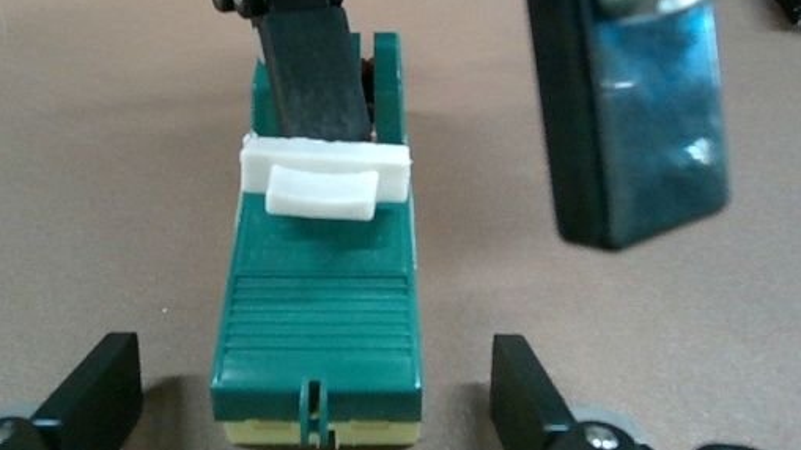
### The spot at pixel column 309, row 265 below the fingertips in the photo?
no

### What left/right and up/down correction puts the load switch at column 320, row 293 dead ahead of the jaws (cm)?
0.2 right, 3.0 up

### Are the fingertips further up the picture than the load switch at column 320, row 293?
no

